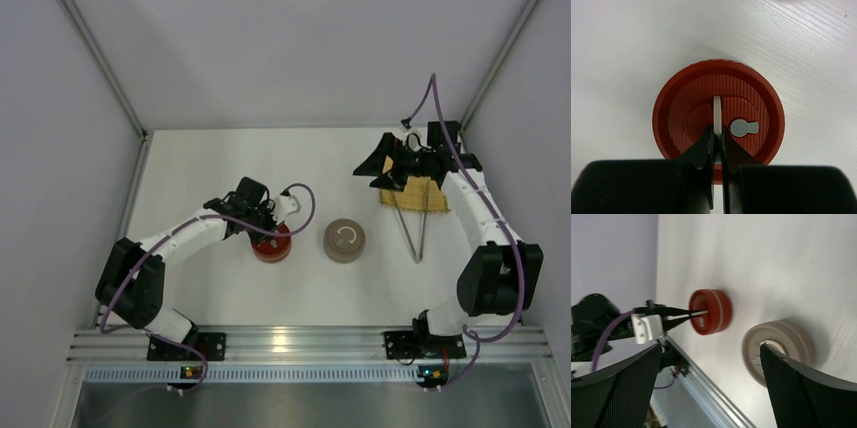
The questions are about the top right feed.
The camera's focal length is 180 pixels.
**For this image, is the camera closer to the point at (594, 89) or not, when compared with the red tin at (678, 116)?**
nope

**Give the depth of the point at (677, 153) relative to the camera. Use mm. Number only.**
157

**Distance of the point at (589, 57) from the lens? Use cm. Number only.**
19.7

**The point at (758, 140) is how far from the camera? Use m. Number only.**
0.152

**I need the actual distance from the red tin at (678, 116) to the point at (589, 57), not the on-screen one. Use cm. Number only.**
13.6

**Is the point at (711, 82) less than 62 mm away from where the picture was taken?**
nope

